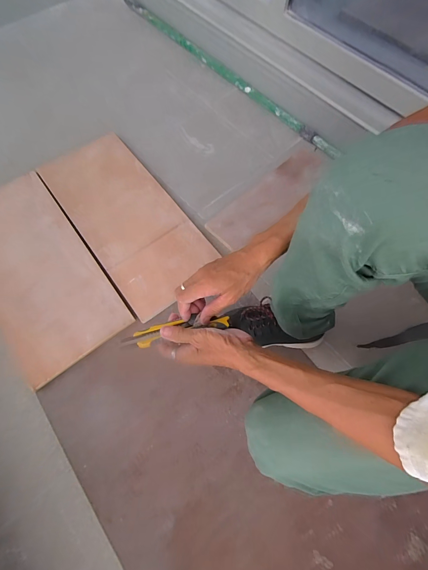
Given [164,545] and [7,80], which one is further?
[7,80]

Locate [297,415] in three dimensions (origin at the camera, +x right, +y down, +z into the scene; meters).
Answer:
(0.104, 0.163, 0.348)

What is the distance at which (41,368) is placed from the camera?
23.56 inches

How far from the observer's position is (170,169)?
0.815 m

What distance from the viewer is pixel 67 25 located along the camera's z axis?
1.030 m

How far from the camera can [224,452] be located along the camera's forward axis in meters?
0.551

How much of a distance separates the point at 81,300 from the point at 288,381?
1.678ft

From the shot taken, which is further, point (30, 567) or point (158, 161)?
point (158, 161)

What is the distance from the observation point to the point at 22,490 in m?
0.529

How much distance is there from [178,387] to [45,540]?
346 millimetres

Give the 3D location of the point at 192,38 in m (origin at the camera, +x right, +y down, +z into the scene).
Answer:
(-0.078, -0.871, 0.988)

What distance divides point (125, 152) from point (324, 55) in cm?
59.1

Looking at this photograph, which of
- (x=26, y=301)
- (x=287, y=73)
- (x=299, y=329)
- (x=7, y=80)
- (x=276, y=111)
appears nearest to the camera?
(x=299, y=329)

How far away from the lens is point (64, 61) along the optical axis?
1.031 meters

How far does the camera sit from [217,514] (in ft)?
1.662

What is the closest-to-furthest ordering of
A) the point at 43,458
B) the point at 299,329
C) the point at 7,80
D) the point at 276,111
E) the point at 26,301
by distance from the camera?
the point at 299,329
the point at 43,458
the point at 26,301
the point at 276,111
the point at 7,80

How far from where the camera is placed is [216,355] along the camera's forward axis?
0.378m

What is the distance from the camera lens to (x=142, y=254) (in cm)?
69.1

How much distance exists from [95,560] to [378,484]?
0.502 metres

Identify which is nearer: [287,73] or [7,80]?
[287,73]

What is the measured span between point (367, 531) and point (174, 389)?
16.12 inches

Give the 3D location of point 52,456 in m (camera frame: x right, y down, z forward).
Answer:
(-0.318, 0.339, 0.551)

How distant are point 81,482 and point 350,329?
24.86 inches
